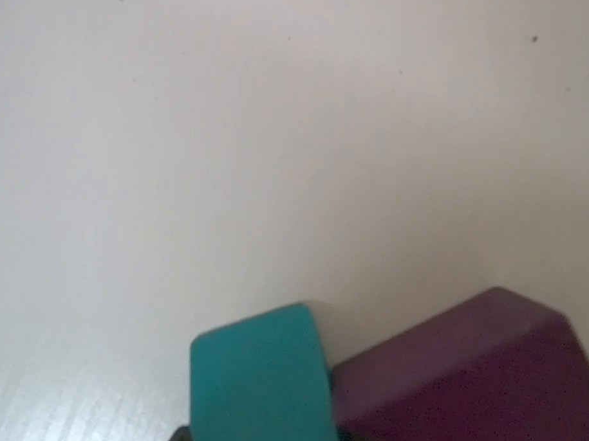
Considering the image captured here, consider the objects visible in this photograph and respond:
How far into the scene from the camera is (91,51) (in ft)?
0.343

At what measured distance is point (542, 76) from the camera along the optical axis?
0.100 m

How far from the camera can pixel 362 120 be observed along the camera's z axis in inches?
4.00

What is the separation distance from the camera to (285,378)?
8.8 cm

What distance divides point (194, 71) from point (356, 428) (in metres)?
0.080

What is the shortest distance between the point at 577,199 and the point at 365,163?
4.7cm

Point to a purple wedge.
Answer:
[490,404]

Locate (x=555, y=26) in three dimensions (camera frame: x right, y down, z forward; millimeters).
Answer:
(60, -42, 100)

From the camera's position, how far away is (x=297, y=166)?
10.2 cm

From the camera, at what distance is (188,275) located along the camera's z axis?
0.338 ft

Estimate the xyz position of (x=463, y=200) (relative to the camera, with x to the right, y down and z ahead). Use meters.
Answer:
(0.039, -0.005, 0.100)

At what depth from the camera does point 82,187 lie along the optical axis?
10.4 cm

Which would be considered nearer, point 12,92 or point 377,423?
point 377,423

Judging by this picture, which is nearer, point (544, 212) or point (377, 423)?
point (377, 423)

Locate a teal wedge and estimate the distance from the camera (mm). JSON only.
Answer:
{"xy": [260, 384], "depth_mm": 89}

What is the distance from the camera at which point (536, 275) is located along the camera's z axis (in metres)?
0.100

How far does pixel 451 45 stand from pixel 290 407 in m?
0.082

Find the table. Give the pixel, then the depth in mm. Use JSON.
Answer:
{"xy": [123, 63], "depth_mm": 104}

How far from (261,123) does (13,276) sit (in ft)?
0.231
